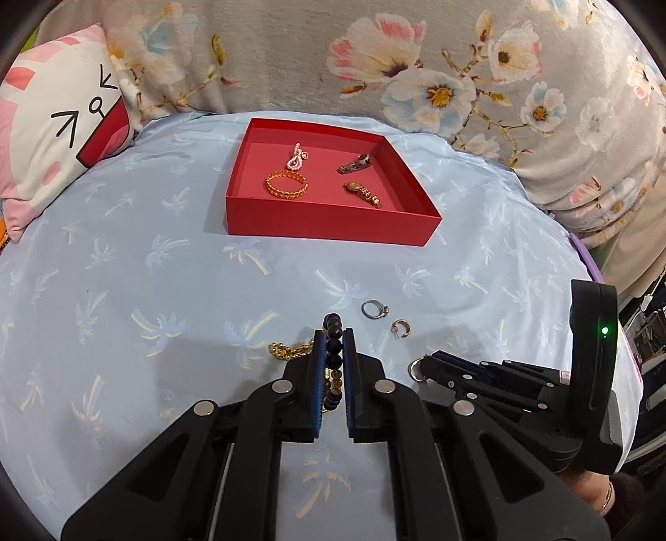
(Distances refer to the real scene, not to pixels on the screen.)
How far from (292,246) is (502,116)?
0.632 m

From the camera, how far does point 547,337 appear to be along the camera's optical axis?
263 millimetres

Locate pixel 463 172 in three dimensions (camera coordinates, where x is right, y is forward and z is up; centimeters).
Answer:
(29.2, 49.0, 21.9)

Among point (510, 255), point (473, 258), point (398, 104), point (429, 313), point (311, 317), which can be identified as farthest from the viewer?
point (398, 104)

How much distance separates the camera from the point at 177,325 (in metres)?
0.176

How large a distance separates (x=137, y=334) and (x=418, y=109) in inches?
25.36

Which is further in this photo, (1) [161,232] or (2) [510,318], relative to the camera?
(2) [510,318]

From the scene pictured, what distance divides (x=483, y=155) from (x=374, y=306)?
635 mm

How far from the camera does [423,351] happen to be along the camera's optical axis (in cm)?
21.6

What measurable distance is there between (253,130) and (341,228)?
0.263 m

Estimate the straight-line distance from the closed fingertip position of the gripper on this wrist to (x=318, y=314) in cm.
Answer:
8.9

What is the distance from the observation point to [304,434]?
62 mm

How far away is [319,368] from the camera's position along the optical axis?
8.5 centimetres

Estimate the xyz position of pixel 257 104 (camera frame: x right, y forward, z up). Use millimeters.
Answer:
(-162, 446, 353)

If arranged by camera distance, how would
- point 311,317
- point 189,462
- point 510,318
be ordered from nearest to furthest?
point 189,462, point 311,317, point 510,318

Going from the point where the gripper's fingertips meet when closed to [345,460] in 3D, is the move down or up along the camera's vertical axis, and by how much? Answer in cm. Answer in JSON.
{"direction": "down", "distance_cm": 9.8}

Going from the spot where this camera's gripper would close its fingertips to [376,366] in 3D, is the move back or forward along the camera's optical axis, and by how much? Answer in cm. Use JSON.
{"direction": "back", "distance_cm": 4.2}

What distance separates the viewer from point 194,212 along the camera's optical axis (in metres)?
0.264

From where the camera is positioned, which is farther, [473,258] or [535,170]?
[535,170]

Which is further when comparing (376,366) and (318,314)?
(318,314)

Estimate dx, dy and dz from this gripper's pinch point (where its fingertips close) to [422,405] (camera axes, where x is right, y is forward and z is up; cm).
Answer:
(2.6, -6.7, -0.5)

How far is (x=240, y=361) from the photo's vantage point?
17.4cm

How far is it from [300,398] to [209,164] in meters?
0.376

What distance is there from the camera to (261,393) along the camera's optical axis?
6.9 centimetres

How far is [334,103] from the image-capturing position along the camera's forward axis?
0.474 meters

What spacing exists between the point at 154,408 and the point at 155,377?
2.4 centimetres

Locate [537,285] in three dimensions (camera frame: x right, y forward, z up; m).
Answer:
(0.355, 0.340, -0.027)
